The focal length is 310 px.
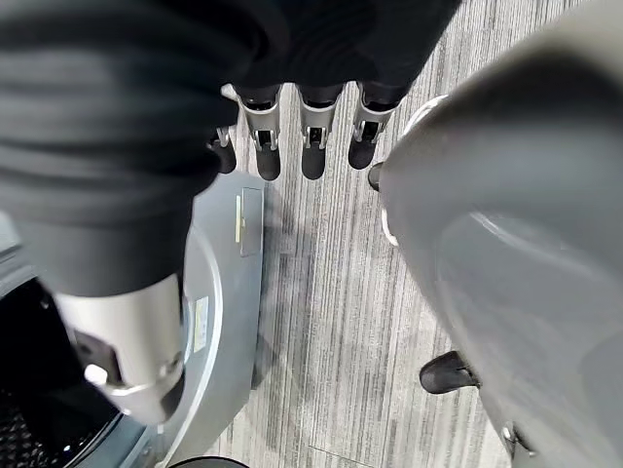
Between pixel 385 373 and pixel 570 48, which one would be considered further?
pixel 385 373

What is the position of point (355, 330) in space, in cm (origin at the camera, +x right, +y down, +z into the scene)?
(12.5, 16.9, 64.1)

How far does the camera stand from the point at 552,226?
0.106 metres

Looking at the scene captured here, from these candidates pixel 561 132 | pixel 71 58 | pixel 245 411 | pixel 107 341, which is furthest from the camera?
pixel 245 411

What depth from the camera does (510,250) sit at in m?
0.125

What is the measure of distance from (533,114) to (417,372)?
609 mm

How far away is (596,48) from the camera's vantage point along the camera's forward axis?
0.345ft

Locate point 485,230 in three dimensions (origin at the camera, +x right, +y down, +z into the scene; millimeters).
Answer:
(83, -8, 133)

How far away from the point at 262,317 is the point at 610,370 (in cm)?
64.1

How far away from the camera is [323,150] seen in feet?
0.513

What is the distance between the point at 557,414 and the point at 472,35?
610mm

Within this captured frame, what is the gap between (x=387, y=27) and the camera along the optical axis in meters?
0.069

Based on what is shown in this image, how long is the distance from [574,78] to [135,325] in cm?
15.0

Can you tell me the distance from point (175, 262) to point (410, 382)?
0.666 metres

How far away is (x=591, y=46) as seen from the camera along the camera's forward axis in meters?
0.108

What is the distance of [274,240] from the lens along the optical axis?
2.213 ft

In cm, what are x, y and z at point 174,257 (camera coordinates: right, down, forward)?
(-2.7, 0.2, 6.6)

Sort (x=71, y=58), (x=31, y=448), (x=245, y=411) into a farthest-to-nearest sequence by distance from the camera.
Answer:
(x=245, y=411), (x=31, y=448), (x=71, y=58)

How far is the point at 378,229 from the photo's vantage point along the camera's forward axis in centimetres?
60.3

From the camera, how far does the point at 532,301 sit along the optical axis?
0.126 metres

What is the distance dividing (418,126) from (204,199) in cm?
35.9

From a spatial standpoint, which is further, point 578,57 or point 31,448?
point 31,448

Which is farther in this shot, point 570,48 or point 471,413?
point 471,413
